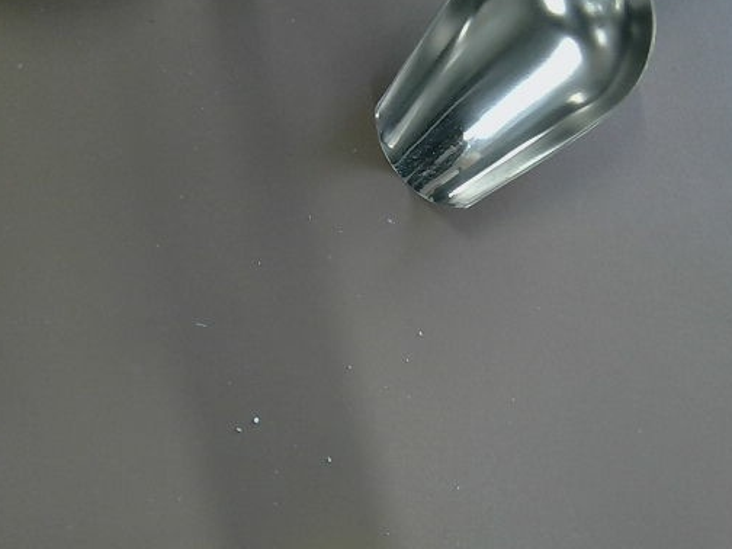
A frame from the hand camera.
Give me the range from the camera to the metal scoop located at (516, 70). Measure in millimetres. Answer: 325
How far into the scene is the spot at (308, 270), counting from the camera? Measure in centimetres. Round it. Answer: 37
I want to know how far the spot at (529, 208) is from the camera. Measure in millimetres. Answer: 352
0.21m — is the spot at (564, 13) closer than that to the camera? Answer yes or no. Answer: no
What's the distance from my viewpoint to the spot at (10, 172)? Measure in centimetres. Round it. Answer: 38
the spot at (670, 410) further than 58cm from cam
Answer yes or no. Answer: no
